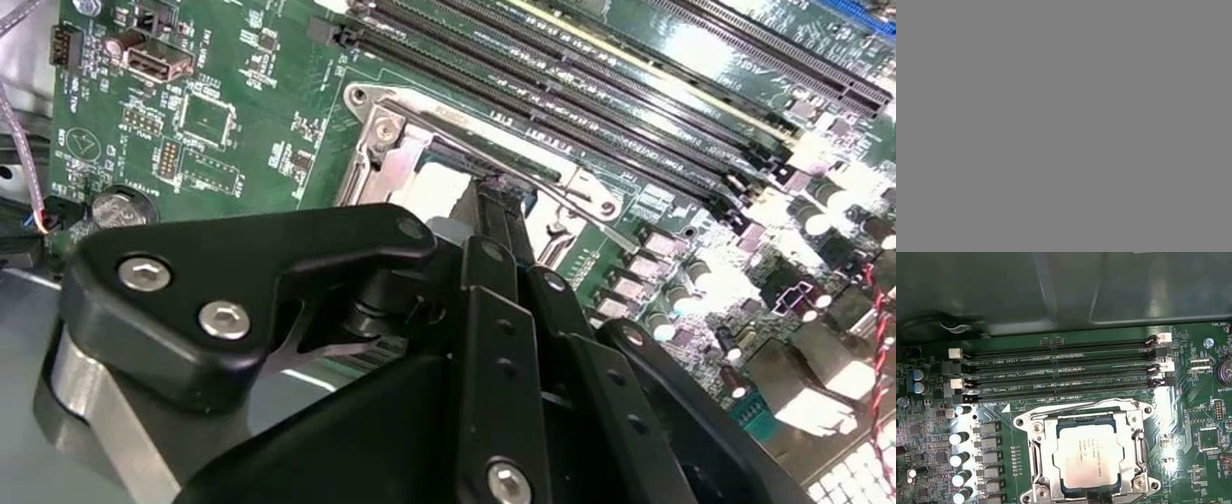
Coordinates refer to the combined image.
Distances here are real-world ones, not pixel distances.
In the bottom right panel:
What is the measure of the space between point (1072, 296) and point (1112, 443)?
100 mm

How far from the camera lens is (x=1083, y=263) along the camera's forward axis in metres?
0.11

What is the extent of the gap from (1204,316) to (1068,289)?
113 millimetres

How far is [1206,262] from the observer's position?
0.372 ft

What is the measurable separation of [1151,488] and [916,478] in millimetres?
166

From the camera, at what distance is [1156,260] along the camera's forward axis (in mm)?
111

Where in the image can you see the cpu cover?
(1044, 454)

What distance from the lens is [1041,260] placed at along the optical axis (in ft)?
0.36

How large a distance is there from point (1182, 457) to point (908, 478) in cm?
19.3

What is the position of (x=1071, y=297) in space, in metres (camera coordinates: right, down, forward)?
(0.004, -0.042, 0.147)

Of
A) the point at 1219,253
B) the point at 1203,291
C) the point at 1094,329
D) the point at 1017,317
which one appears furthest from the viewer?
the point at 1094,329

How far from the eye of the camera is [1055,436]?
18.6 cm

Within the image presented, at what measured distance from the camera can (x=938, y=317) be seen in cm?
16.4

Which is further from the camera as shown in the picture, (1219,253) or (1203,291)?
(1203,291)

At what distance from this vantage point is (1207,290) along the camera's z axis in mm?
146

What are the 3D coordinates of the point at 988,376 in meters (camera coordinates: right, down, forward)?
(-0.053, -0.001, 0.197)

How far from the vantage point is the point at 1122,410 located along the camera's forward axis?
0.19 m

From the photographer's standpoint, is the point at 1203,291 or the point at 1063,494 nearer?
the point at 1203,291
